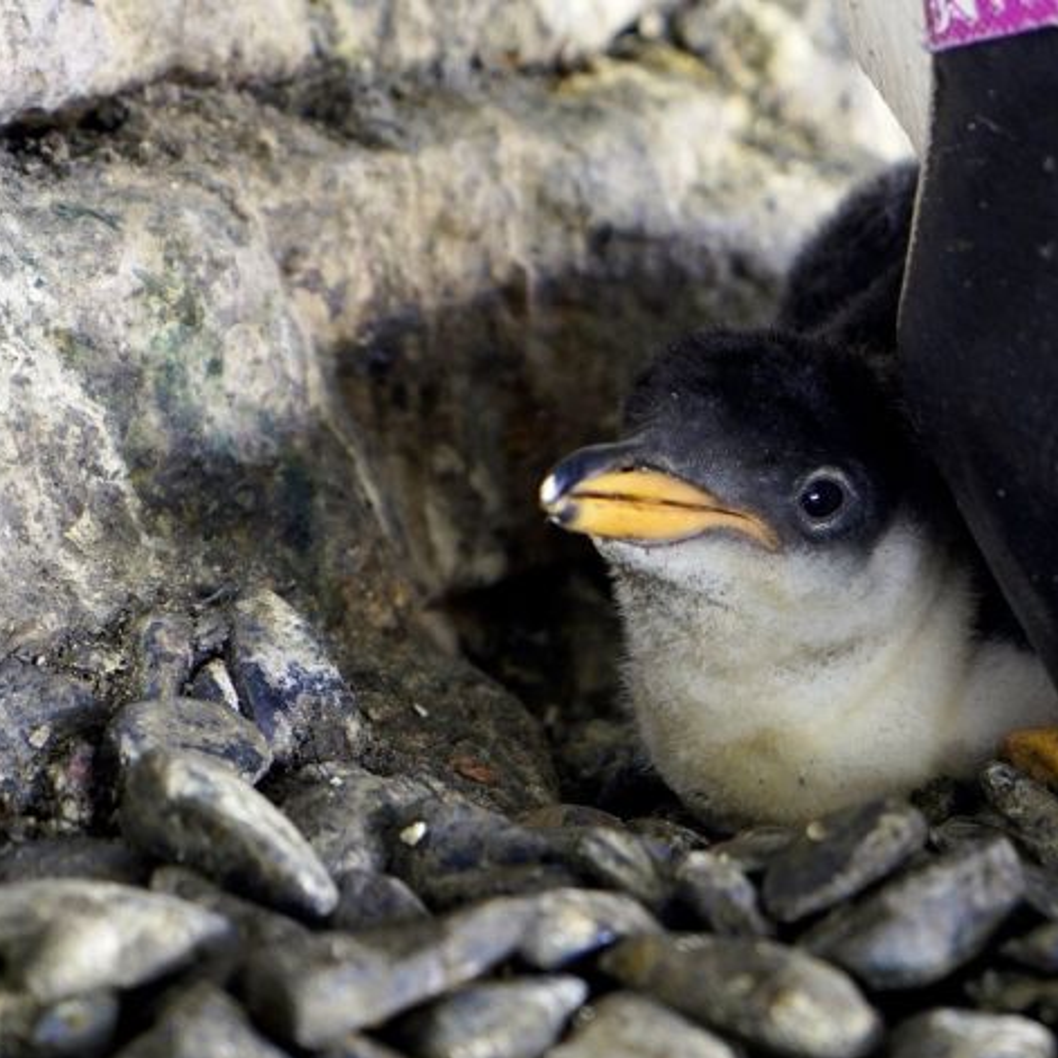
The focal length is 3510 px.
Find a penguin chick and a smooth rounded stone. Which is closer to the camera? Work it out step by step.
Penguin chick: pixel (789, 585), depth: about 63.0 cm
Smooth rounded stone: pixel (64, 933), depth: about 49.3 cm
Compare the depths: 49.3 < 63.0
Answer: smooth rounded stone
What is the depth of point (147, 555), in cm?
61.6
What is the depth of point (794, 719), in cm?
64.1
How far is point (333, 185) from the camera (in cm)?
68.3
